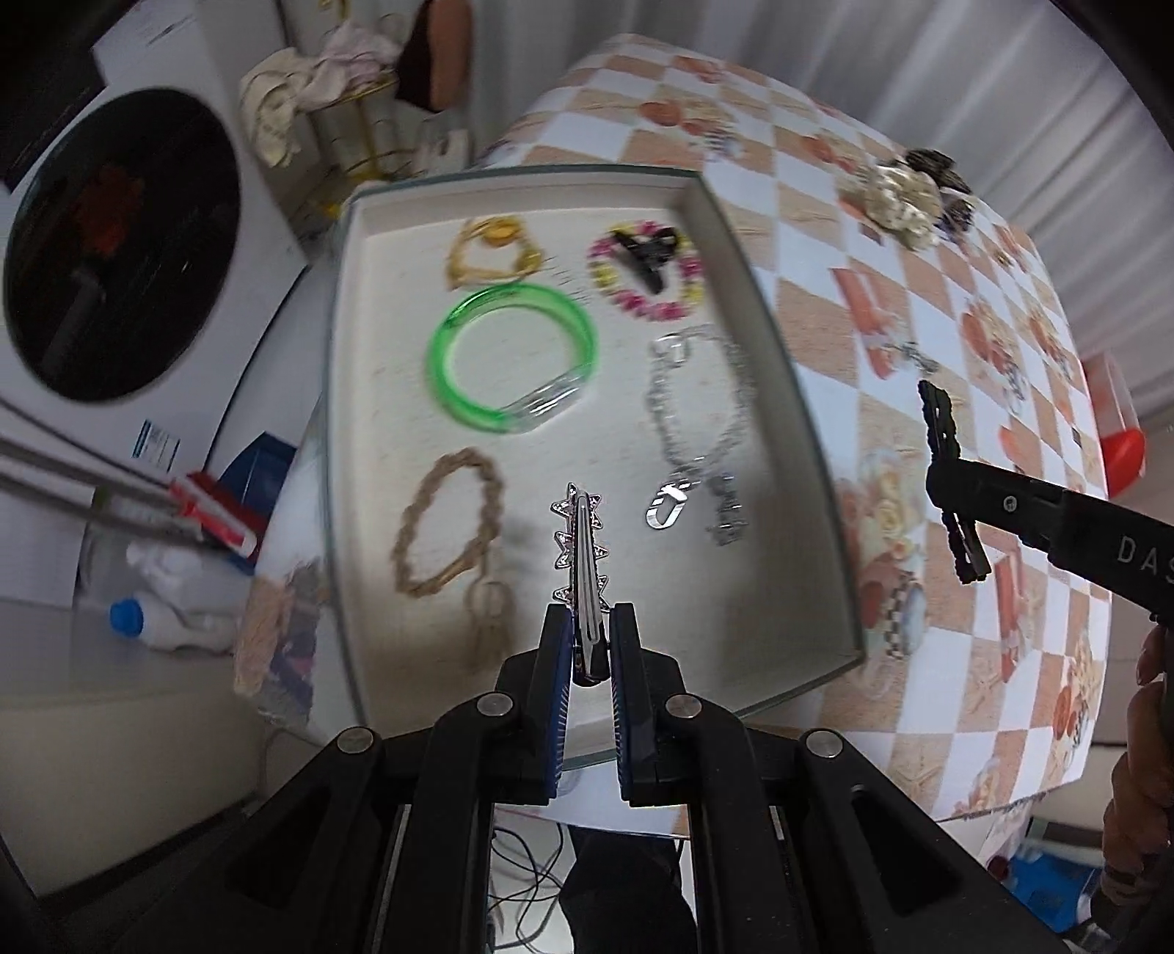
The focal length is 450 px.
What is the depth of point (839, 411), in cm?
23.8
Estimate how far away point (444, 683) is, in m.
0.175
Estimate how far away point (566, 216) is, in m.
0.239
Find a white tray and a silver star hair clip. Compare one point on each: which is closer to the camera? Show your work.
White tray: pixel (756, 617), depth ≈ 20.0 cm
Silver star hair clip: pixel (577, 508), depth ≈ 14.2 cm
Depths: 14.2 < 20.0
Answer: silver star hair clip
